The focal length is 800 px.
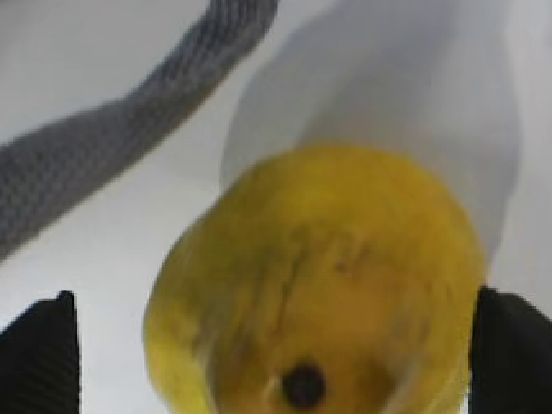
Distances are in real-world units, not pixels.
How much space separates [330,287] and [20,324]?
0.045m

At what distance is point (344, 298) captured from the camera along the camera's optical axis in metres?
0.123

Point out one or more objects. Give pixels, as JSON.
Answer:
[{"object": "grey webbing handle", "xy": [13, 203]}]

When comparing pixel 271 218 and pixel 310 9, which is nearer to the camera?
pixel 271 218

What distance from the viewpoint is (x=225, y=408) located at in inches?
4.43

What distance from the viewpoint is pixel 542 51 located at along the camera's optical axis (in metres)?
0.176

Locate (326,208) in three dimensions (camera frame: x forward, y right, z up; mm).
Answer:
(138, 9, 0)

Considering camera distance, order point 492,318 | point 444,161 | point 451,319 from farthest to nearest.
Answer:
point 444,161 > point 451,319 > point 492,318

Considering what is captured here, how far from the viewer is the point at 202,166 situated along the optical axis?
210mm

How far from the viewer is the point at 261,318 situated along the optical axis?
118 mm

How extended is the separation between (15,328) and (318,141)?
10.8 centimetres

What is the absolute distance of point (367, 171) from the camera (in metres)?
0.151

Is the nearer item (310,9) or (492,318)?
(492,318)

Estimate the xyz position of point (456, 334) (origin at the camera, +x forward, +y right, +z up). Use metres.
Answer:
(0.145, 0.032, -0.023)

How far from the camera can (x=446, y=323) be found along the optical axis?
14.1cm

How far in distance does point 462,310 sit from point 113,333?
118 mm

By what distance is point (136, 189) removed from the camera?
0.716 ft

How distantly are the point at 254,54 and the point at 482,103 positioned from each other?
0.187 ft
